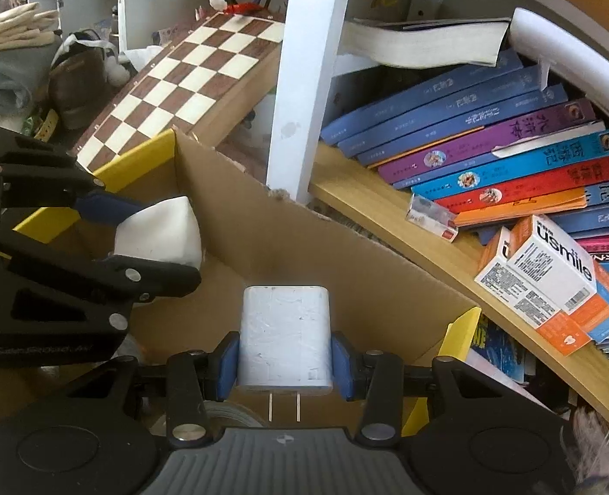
Q: Find the depth of the bag at (x=77, y=86). Report lengths in centimetres. A rough figure will do.
A: Approx. 27cm.
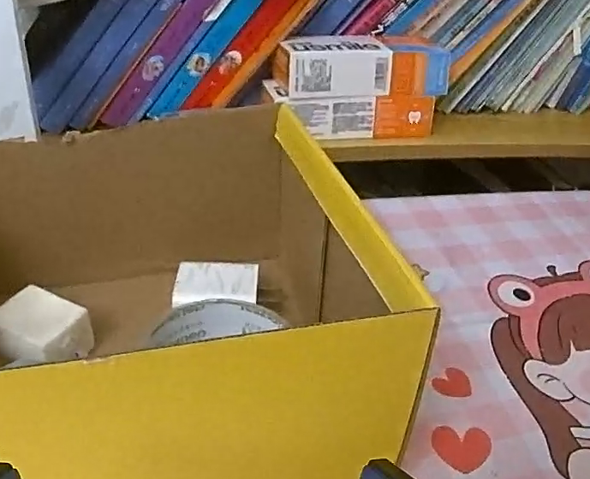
Q: Find the depth of the white cube at (x=42, y=322). Report lengths in centimetres. A rough figure will do.
A: Approx. 34cm.
